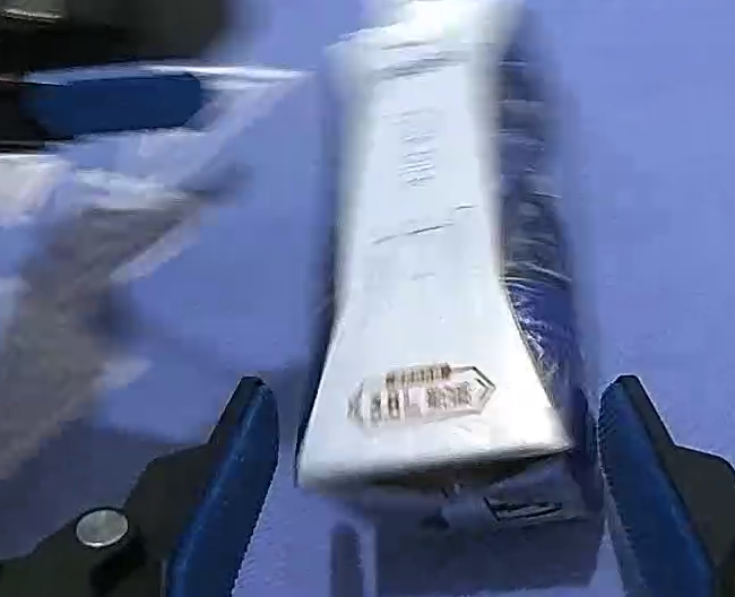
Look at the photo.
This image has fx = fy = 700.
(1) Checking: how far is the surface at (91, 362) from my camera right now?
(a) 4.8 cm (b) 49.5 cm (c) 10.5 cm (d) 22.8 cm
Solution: d
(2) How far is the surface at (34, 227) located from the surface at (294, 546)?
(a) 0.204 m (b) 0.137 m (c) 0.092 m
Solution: a
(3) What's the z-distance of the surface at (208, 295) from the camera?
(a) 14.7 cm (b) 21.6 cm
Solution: b
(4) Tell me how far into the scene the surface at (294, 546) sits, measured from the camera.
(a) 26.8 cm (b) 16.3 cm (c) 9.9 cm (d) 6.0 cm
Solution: b
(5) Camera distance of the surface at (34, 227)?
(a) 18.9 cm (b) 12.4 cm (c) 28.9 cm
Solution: c
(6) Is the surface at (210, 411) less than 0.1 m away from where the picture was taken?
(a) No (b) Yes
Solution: a
